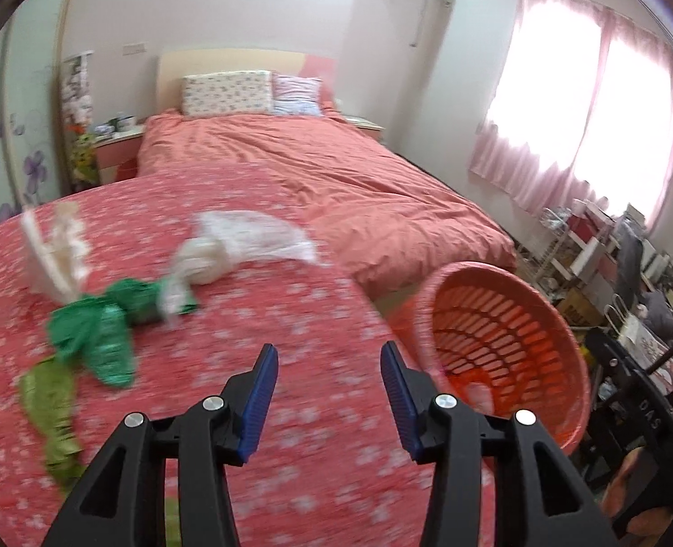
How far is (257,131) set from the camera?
150.7 cm

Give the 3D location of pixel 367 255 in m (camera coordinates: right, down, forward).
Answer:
(0.081, -0.048, 0.719)

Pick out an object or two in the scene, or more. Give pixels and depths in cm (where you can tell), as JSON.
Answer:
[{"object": "orange slatted basket", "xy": [534, 302], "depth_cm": 34.1}, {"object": "dark green bag", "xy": [97, 329], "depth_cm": 14.0}, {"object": "red flowered cloth", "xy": [286, 392], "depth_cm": 16.8}, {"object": "knotted white bag", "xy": [237, 248], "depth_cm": 23.2}, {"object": "light green bag", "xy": [52, 414]}]

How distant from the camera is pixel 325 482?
0.418ft

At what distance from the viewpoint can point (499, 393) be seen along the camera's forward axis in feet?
1.270

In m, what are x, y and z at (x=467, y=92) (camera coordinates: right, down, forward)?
(1.317, -1.824, 2.128)

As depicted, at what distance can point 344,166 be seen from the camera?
1256mm

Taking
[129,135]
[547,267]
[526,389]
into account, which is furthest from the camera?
[547,267]

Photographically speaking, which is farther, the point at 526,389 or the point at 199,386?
the point at 526,389

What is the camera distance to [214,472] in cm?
4.8

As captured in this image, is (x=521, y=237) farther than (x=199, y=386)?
Yes

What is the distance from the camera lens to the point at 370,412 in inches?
6.64

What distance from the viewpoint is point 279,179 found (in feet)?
3.265

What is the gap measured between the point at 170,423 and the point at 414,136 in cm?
335.6

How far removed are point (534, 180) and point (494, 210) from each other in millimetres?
564

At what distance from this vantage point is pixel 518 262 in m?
1.933

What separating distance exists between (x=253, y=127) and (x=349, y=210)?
114.9 centimetres

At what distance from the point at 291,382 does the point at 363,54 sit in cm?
293.3
